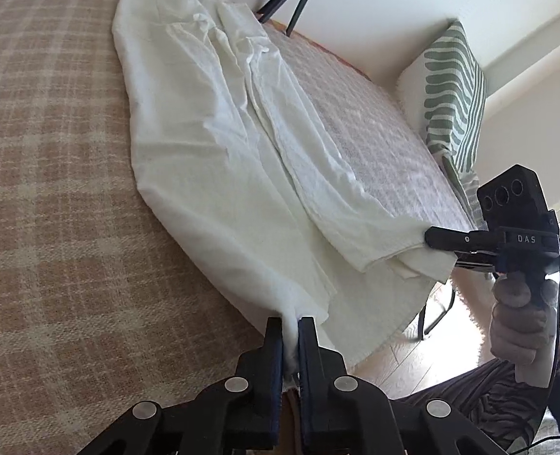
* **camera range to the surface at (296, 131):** 29.7cm
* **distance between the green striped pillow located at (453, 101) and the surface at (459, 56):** 18.1cm
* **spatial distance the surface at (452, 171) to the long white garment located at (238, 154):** 80.7cm
